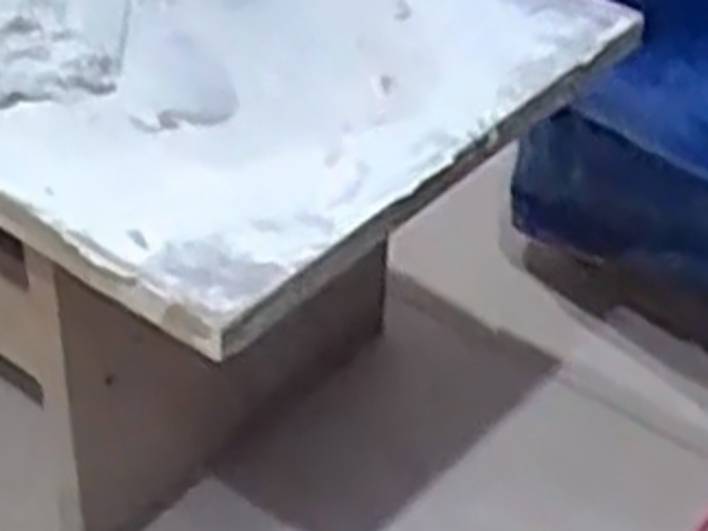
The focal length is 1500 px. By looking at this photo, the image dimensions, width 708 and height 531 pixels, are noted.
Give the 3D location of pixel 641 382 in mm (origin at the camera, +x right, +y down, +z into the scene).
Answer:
(166, 69, 889)

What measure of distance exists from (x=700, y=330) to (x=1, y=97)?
45.1 centimetres

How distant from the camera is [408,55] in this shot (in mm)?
685

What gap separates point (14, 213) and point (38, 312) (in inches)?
5.37

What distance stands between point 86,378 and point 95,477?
0.270 ft

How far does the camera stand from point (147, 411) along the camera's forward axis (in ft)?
2.478

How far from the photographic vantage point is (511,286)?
40.10 inches

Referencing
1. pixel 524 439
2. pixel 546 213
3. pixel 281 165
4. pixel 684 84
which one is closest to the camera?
pixel 281 165

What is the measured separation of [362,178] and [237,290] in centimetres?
8.4

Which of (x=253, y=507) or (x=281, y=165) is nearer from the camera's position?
(x=281, y=165)

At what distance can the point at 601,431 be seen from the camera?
0.855 m

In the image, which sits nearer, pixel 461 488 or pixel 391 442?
pixel 461 488

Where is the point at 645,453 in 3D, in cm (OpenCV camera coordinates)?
(16.0, 10.4, 84.3)

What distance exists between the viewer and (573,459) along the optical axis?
0.858 m

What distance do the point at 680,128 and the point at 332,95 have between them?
0.611 ft

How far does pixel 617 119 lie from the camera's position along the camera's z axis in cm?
83.6

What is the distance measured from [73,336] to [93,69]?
0.121 meters

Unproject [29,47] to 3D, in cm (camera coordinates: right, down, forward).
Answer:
(-14.2, -9.6, 65.4)

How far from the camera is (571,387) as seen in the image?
88.7 cm

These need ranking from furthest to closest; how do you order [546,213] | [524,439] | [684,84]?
[546,213]
[524,439]
[684,84]

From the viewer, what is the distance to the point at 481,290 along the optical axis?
1000 mm

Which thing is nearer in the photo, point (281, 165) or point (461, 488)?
point (281, 165)

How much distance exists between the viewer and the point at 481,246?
97.2 centimetres
